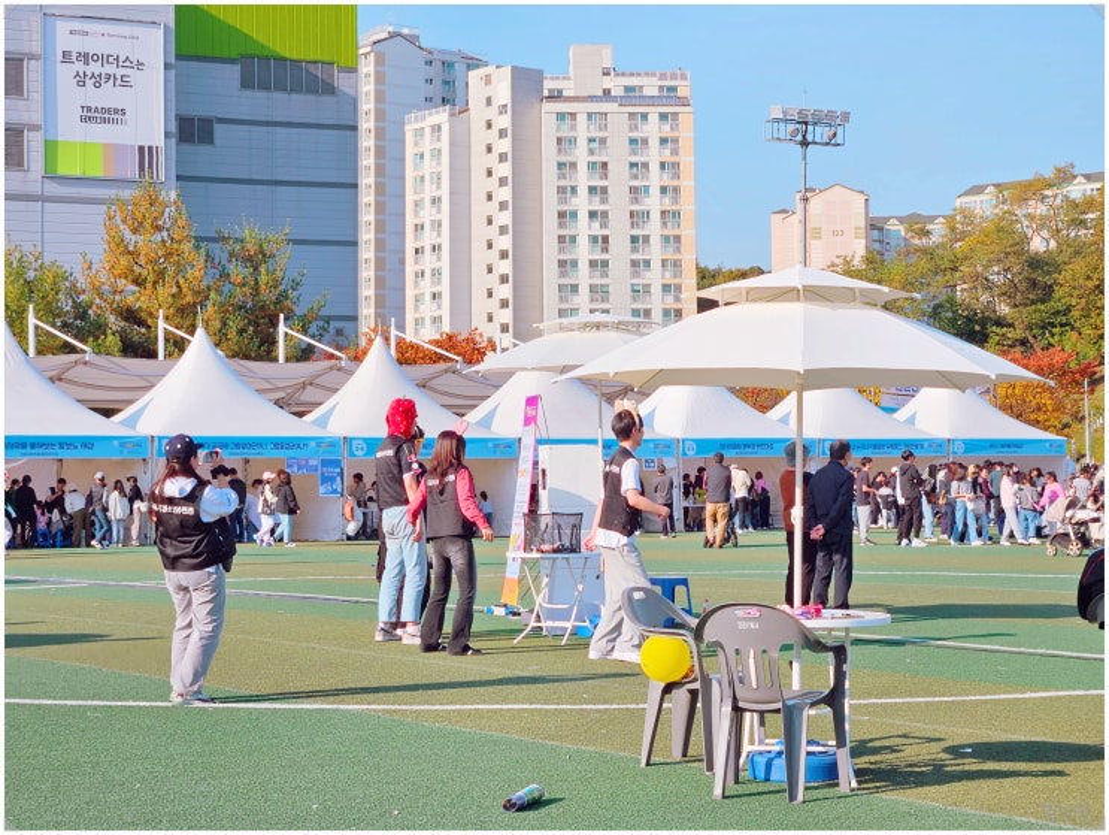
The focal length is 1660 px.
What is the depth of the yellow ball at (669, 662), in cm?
815.6
